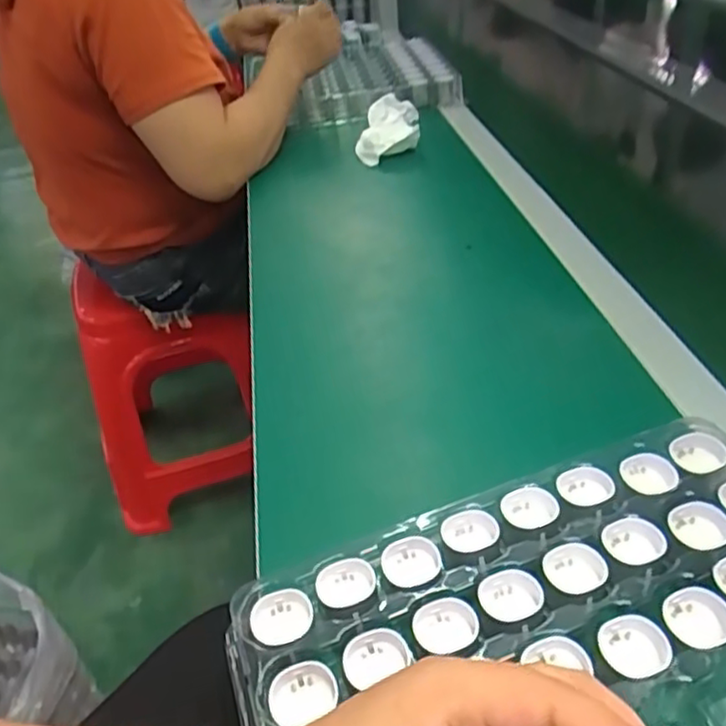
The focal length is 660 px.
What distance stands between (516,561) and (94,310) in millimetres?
986

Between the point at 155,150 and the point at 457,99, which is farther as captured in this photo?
the point at 457,99

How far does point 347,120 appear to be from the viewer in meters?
1.009

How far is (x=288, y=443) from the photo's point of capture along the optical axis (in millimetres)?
657

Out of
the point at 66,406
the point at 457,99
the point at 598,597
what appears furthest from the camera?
the point at 66,406

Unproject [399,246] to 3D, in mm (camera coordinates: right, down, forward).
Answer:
(37, -118, 674)

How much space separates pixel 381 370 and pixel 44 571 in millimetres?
1021

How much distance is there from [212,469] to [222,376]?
0.316 m

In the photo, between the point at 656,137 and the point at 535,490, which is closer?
the point at 535,490

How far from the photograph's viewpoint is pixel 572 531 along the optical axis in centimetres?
34.9

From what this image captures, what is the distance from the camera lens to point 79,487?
1413 mm

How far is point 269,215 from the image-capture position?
841mm

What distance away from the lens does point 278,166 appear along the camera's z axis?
0.889 meters

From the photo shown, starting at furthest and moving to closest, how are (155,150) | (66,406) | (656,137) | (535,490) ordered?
1. (656,137)
2. (66,406)
3. (155,150)
4. (535,490)

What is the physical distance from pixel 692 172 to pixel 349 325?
1.628m

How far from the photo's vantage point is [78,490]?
1408 mm

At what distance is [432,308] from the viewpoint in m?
0.626

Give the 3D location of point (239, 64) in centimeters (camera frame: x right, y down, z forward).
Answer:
(-21.0, -50.8, 113.2)

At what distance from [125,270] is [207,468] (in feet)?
1.425

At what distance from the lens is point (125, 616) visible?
1265 mm

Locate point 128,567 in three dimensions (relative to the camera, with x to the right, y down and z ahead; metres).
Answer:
(-0.460, 0.401, 1.303)

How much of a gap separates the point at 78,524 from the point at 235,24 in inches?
38.90

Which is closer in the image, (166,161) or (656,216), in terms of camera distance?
(166,161)
